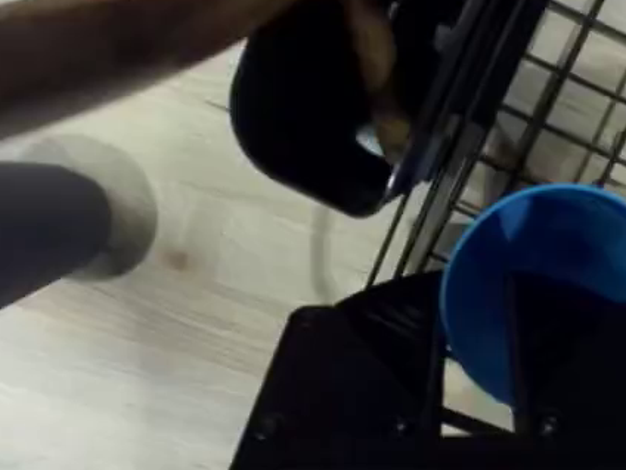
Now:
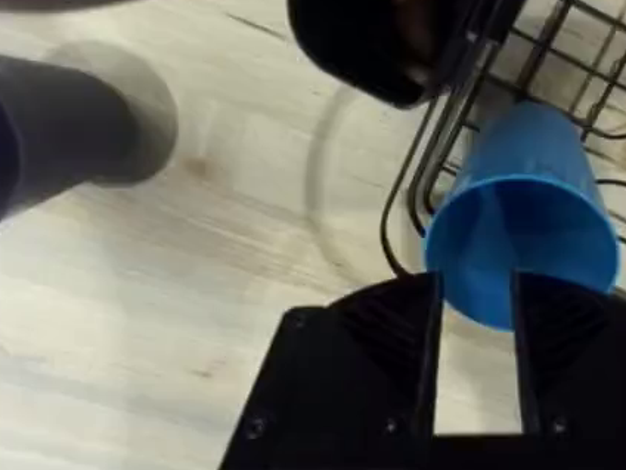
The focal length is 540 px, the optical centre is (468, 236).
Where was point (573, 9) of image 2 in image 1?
[568, 82]
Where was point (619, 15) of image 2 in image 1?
[618, 87]
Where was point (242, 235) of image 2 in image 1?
[224, 329]
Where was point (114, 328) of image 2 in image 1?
[90, 430]
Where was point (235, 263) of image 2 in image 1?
[216, 359]
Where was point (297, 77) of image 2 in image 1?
hidden
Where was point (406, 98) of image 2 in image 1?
[362, 206]
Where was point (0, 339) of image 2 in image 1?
out of view
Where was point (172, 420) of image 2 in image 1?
out of view
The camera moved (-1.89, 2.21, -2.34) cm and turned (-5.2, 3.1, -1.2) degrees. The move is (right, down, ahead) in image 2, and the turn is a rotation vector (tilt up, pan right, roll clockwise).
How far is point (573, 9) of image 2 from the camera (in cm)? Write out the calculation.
In image 1: (568, 82)
Lens distortion: small
Corrected for the turn = (568, 82) rotated by (5.2, -3.1, 1.2) degrees = (544, 31)
Shift in x = 544 - 573 = -29 px
Pixels from centre = 544 - 468 = 76 px
Depth = (focal length · move right - pixels from centre · move ahead) / shift = (540 · (-1.89) - 76 · (-2.34)) / (-29) = (-1020.6 - (-177.84)) / (-29) = -842.76 / (-29) = 29.1 cm
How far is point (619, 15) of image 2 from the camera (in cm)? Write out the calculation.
In image 1: (618, 87)
Lens distortion: small
Corrected for the turn = (618, 87) rotated by (5.2, -3.1, 1.2) degrees = (594, 38)
Shift in x = 594 - 619 = -25 px
Pixels from centre = 594 - 468 = 126 px
Depth = (focal length · move right - pixels from centre · move ahead) / shift = (540 · (-1.89) - 126 · (-2.34)) / (-25) = (-1020.6 - (-294.84)) / (-25) = -725.76 / (-25) = 29.0 cm
